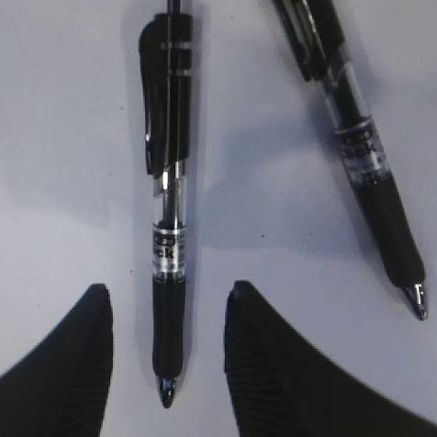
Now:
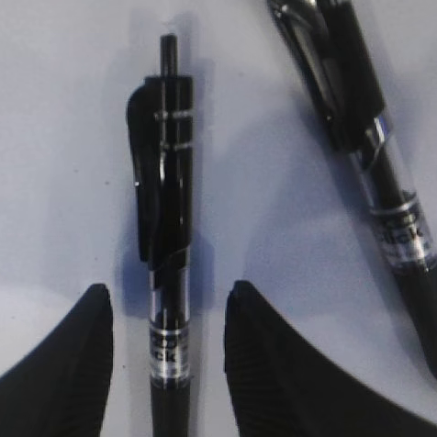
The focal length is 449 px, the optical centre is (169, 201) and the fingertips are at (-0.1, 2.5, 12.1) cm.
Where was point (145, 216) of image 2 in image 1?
[151, 135]
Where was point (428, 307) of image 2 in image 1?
[382, 213]
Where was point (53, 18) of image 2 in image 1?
out of view
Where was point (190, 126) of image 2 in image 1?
[190, 57]
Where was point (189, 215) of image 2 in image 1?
[188, 134]
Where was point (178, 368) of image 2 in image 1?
[176, 264]
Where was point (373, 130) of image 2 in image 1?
[335, 59]
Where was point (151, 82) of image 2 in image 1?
[159, 17]
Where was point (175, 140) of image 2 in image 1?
[177, 67]
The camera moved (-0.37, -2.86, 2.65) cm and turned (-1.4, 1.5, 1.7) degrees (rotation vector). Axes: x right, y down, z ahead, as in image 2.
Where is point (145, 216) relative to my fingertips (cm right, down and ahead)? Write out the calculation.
In image 1: (151, 135)
Lens distortion: small
Corrected for the turn = (151, 135) rotated by (1.4, -1.5, -1.7) degrees = (137, 124)
Parallax in y = 124 − 216 = -92 px
Pixels from centre = 124 − 201 = -77 px
Depth = (focal length × move down − pixels from centre × move ahead) / parallax = (449 × (-2.86) − (-77) × 2.65) / (-92) = (-1284.14 − (-204.05)) / (-92) = -1080.09 / (-92) = 11.7 cm
Right of the camera = (x − centre x) × depth / focal length = (145 − 169) × 11.7 / 449 = -0.6 cm
Down from the camera = (y − centre y) × depth / focal length = (216 − 201) × 11.7 / 449 = 0.4 cm
From the fingertips = (right, down, depth) − fingertips = (-0.6, 0.4, 11.7) − (-0.1, 2.5, 12.1) = (-0.5, -2.1, -0.4) cm
Between the fingers? no
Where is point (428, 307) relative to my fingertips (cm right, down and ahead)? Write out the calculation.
In image 1: (382, 213)
Lens distortion: small
Corrected for the turn = (382, 213) rotated by (1.4, -1.5, -1.7) degrees = (368, 196)
Parallax in y = 196 − 307 = -111 px
Pixels from centre = 196 − 201 = -5 px
Depth = (focal length × move down − pixels from centre × move ahead) / parallax = (449 × (-2.86) − (-5) × 2.65) / (-111) = (-1284.14 − (-13.25)) / (-111) = -1270.89 / (-111) = 11.4 cm
Right of the camera = (x − centre x) × depth / focal length = (428 − 169) × 11.4 / 449 = 6.6 cm
Down from the camera = (y − centre y) × depth / focal length = (307 − 201) × 11.4 / 449 = 2.7 cm
From the fingertips = (right, down, depth) − fingertips = (6.6, 2.7, 11.4) − (-0.1, 2.5, 12.1) = (6.7, 0.2, -0.7) cm
Between the fingers? no
